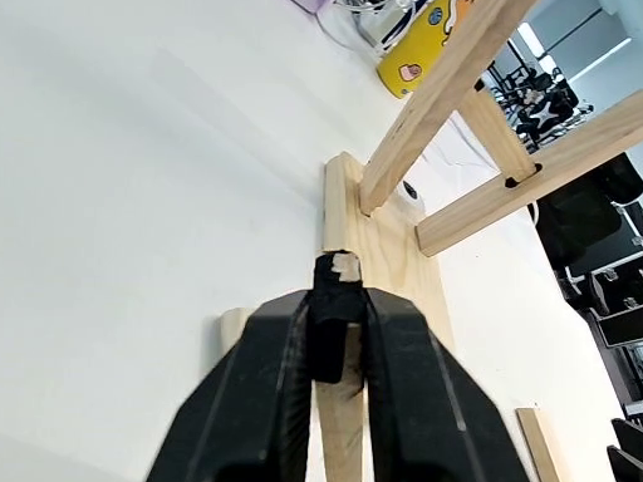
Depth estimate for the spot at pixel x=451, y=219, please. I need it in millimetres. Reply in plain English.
The camera is separated from the spot at pixel x=451, y=219 by 365 mm.
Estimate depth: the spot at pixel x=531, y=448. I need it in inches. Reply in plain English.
In camera coordinates, the spot at pixel x=531, y=448 has a depth of 14.7 in.
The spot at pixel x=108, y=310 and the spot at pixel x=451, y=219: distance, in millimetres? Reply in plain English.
The Euclidean distance from the spot at pixel x=108, y=310 to the spot at pixel x=451, y=219 measures 297 mm.
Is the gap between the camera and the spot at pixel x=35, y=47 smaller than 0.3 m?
Yes
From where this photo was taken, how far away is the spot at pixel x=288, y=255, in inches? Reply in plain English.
The camera sees the spot at pixel x=288, y=255 at a depth of 10.8 in.
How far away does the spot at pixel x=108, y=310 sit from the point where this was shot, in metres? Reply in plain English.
The range from the camera to the spot at pixel x=108, y=310 is 0.175 m.
